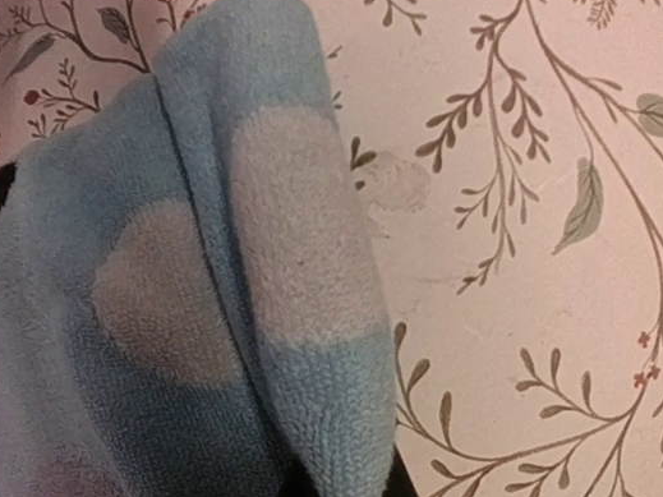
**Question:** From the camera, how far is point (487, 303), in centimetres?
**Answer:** Its depth is about 10.4cm.

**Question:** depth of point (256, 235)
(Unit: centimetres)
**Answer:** Its depth is about 7.7cm.

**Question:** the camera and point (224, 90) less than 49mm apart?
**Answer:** no

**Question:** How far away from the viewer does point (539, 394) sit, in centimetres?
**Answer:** I'd say 9.9cm.

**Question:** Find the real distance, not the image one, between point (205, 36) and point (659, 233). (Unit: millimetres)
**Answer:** They're about 130mm apart.

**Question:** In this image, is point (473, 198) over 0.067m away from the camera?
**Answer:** yes

